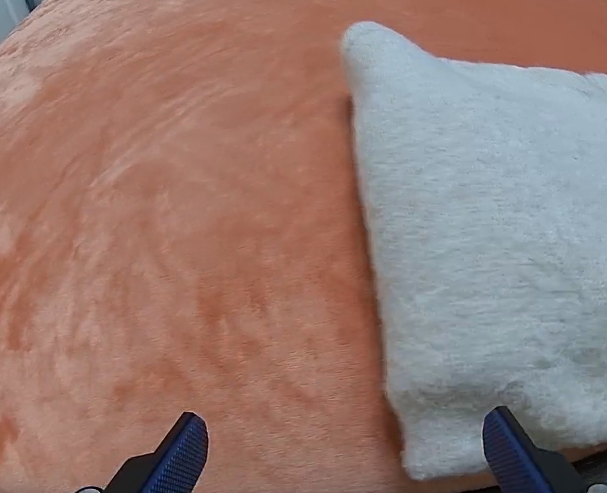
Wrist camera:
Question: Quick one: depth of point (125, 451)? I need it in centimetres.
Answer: 16.2 centimetres.

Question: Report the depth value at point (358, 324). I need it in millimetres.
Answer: 193 millimetres.

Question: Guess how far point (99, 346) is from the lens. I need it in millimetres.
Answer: 198 millimetres.

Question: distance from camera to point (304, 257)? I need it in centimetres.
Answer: 21.9 centimetres.

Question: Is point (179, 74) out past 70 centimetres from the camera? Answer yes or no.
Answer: No.

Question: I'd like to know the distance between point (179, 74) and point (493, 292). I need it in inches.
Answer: 13.2 inches.

